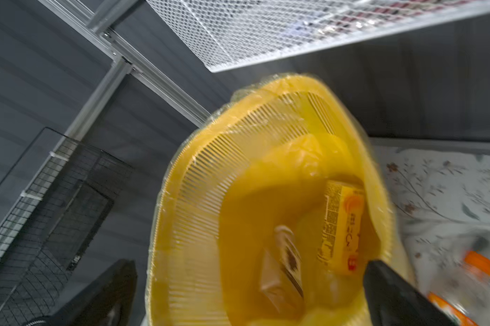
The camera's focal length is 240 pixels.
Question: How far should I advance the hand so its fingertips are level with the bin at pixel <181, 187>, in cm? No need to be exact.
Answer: 21

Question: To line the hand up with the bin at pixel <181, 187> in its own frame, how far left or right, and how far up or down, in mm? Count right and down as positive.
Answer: (-95, 123)

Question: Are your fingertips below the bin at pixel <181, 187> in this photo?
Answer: yes

